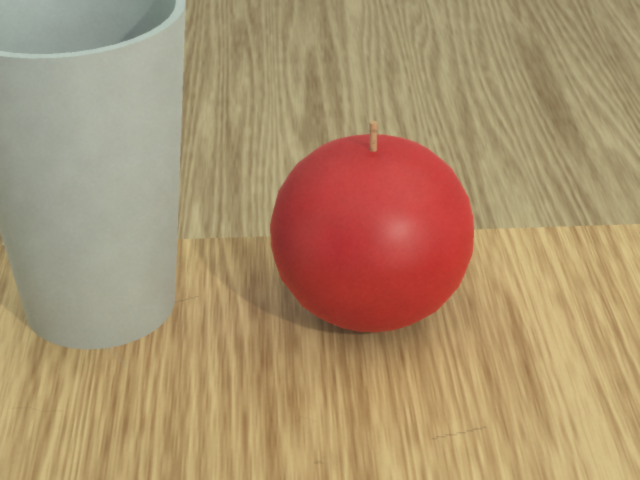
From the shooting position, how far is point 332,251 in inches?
15.93

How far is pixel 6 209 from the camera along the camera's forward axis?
407mm

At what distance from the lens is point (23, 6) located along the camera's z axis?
42.5 cm

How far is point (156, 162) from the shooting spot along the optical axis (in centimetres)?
40.4

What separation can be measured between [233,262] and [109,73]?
0.12 m

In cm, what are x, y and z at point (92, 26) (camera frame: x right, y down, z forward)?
(-7.8, -7.3, 43.4)

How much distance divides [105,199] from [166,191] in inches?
0.98

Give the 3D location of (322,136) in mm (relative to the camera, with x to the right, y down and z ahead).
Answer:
(4, -186, 2281)

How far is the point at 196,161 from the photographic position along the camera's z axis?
2.21 m

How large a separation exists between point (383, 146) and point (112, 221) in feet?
0.30

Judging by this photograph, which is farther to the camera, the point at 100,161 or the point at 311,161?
the point at 311,161

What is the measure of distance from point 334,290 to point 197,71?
214.8cm

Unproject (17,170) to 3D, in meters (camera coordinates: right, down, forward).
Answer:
(-0.094, -0.021, 0.391)

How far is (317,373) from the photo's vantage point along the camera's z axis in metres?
0.42

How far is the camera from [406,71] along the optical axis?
2.51m

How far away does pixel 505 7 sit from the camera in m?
2.77

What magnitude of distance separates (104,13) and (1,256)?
110mm

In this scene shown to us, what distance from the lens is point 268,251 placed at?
0.48 m

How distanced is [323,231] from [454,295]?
0.08 m

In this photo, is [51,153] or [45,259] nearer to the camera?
[51,153]
